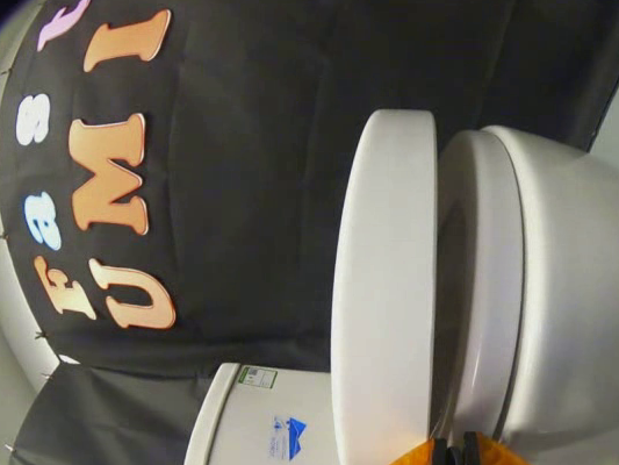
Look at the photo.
Q1. What's the distance from my viewpoint to the spot at pixel (310,310)?
A1. I'd say 53.3 in.

Q2. What's the distance from my viewpoint to the tank at pixel (259,448)?
A2. I'd say 19.9 in.

Q3. What's the distance from my viewpoint to the spot at pixel (237,188)?
A3. I'd say 44.5 in.

Q4. What's the distance from my viewpoint to the black cloth wall at pixel (259,145)?
A4. I'd say 41.4 in.

Q5. What's the distance from my viewpoint to the spot at pixel (287,356)?
A5. I'd say 58.9 in.

Q6. What's the distance from my viewpoint to the spot at pixel (472,6)?
A6. I'd say 29.6 in.

Q7. Estimate how far from the lens the spot at pixel (174,312) is.
A7. The camera is 56.4 in from the spot at pixel (174,312).

Q8. From the camera's point of view, which is nearer: the spot at pixel (360,8) or the spot at pixel (152,158)?
A8. The spot at pixel (360,8).

